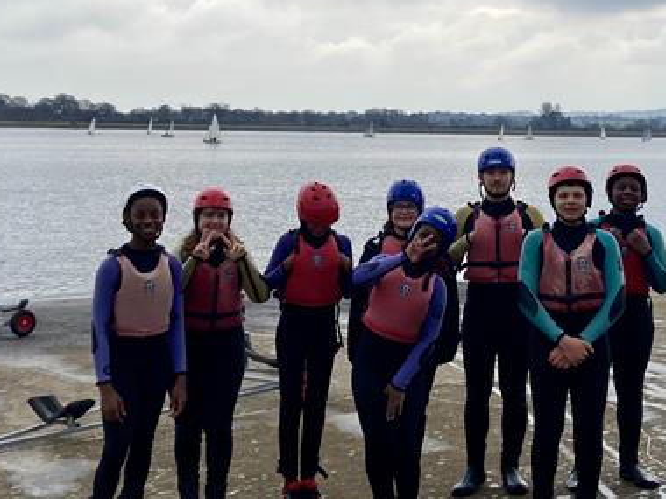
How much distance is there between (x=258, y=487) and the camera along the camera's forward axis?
21.9ft

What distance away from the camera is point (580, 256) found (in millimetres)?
5405

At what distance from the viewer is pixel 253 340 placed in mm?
12826

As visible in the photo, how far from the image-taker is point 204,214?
5.86 meters

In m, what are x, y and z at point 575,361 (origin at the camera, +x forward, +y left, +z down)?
(5.24, -1.30, 0.60)

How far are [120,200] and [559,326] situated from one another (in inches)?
2209

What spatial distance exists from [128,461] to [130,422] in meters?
0.28

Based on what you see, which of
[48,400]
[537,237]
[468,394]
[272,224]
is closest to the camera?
[537,237]

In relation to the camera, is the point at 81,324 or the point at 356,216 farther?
the point at 356,216

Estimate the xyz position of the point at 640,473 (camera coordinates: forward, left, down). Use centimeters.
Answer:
(638, -200, 145)

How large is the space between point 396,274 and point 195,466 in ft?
5.65

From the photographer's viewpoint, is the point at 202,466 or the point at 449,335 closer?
the point at 449,335

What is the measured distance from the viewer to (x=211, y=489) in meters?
5.97

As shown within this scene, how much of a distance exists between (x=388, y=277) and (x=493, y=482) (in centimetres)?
189

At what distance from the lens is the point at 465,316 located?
6.38 metres

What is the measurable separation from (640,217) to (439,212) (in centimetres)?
168

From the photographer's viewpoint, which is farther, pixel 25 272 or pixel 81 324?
pixel 25 272

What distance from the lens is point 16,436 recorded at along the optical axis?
7.80 metres

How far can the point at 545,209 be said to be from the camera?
59264 millimetres

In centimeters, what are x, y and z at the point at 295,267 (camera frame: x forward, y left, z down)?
(596, 22, 10)

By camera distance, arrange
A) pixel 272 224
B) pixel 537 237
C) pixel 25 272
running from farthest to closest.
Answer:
pixel 272 224 > pixel 25 272 > pixel 537 237

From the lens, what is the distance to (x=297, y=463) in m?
6.25

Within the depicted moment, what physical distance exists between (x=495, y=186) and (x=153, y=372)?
233 centimetres
